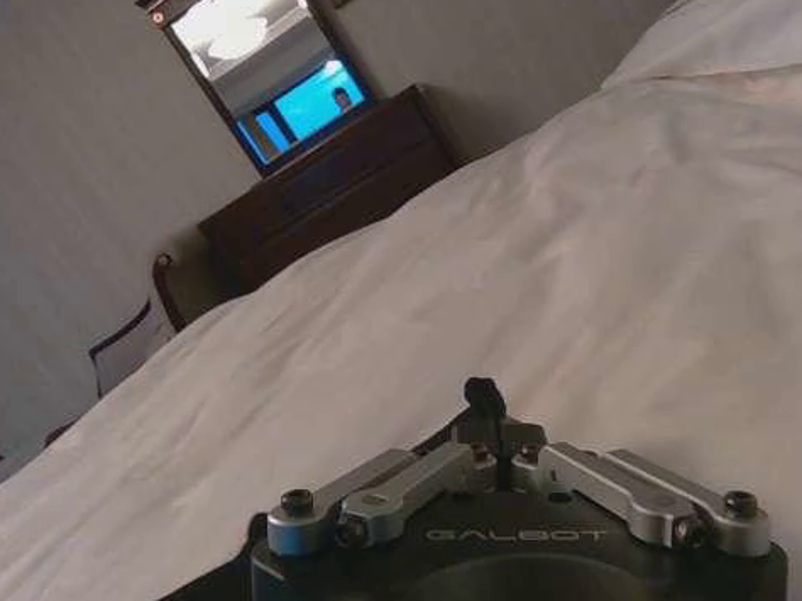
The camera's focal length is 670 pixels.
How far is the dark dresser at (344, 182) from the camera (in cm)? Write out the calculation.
True span ≈ 116.3 cm
Opposite edges: (220, 267), (435, 122)
Span in pixels = sqrt((435 - 220)^2 + (267 - 122)^2) = 259 px
Depth = focal length * true span / span in pixels = 670 * 116.3 / 259 = 300.9 cm
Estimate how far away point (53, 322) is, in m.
3.62
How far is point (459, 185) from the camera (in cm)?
110.9
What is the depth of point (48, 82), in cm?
324.8
